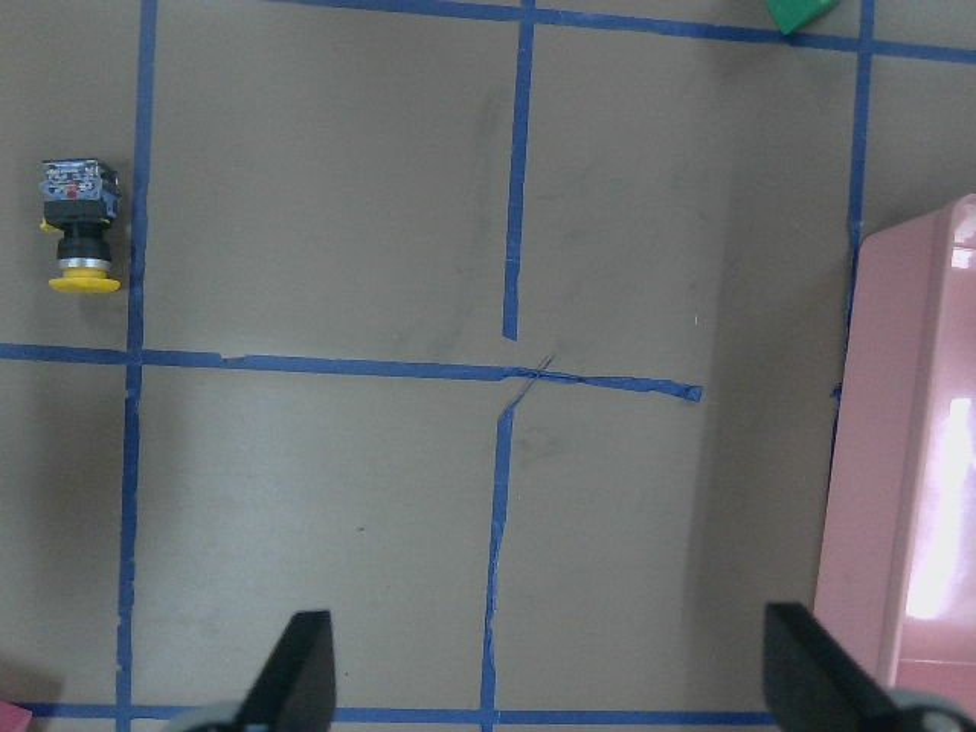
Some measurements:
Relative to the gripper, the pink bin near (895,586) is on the right.
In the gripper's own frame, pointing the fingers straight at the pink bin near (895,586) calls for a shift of 22.3 centimeters to the right and 9.8 centimeters down.
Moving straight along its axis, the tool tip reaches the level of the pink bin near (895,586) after 24.4 centimeters.
